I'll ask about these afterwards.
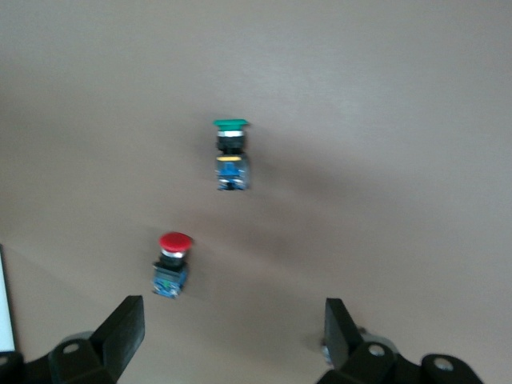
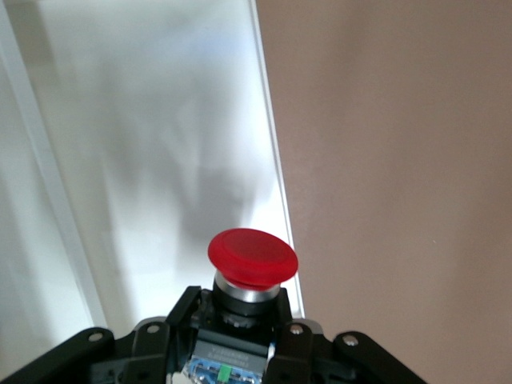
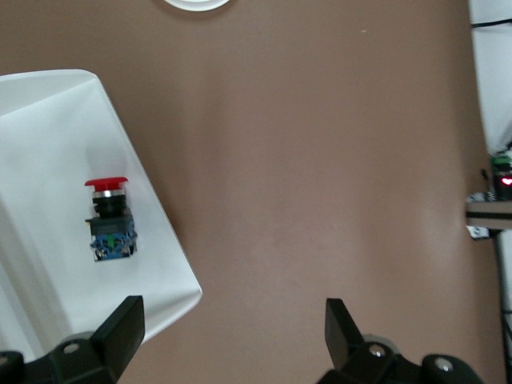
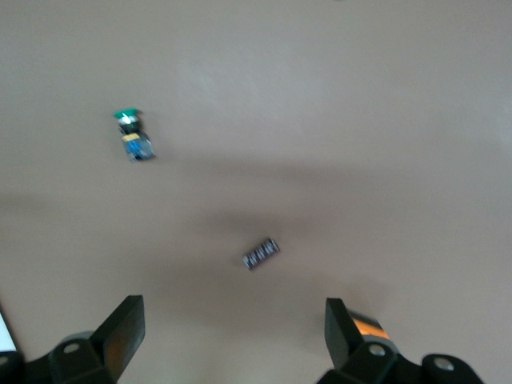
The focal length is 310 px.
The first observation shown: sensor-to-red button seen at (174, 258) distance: 0.381 meters
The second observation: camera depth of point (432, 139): 0.375 meters
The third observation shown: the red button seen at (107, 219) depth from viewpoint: 0.301 meters
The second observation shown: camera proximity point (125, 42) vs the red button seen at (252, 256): The red button seen at (252, 256)
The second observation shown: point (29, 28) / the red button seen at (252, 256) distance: 0.198 meters
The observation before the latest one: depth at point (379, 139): 0.510 meters
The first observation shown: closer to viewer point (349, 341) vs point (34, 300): Point (349, 341)
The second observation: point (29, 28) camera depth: 0.189 meters
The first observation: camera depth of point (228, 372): 0.446 meters
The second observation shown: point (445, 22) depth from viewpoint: 0.346 meters
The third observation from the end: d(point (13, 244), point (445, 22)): 0.465 meters
